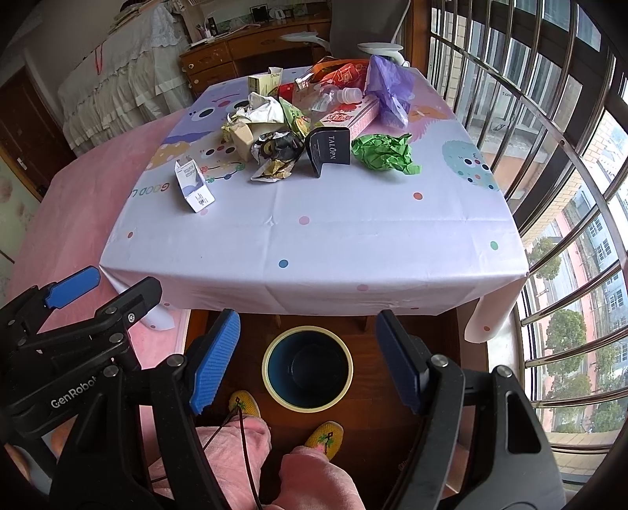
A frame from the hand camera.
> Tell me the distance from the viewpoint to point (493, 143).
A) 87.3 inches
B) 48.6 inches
B
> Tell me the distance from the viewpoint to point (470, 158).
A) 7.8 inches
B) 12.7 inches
B
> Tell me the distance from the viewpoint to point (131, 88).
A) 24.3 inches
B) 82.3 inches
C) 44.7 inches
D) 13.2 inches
C
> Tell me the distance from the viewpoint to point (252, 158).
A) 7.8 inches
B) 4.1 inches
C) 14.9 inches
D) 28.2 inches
C
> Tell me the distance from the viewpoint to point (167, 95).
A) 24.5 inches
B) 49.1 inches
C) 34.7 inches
B
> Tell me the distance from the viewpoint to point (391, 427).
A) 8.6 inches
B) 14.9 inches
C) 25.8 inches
C
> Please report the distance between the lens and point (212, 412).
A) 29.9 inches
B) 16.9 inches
A
